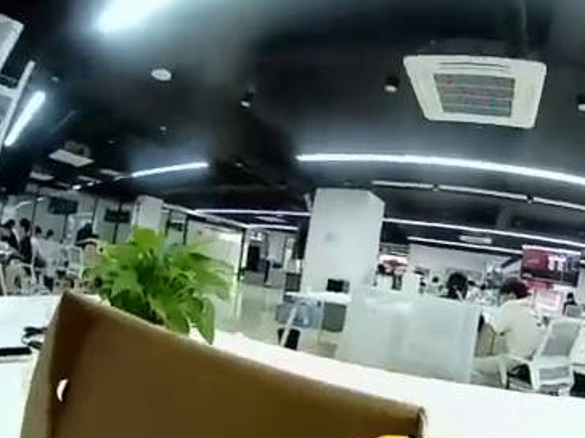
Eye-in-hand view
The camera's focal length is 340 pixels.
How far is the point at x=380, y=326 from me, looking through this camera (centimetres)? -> The point at x=380, y=326 sits about 104.6 cm away.
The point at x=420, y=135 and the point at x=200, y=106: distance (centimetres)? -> 241.8 cm
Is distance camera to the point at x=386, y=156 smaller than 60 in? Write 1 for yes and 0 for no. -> 0
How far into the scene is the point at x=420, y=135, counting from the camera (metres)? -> Roughly 3.303 m.
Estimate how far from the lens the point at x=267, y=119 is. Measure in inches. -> The camera is 144.7 in from the point at x=267, y=119.
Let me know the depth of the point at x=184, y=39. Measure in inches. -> 97.3 in or so.
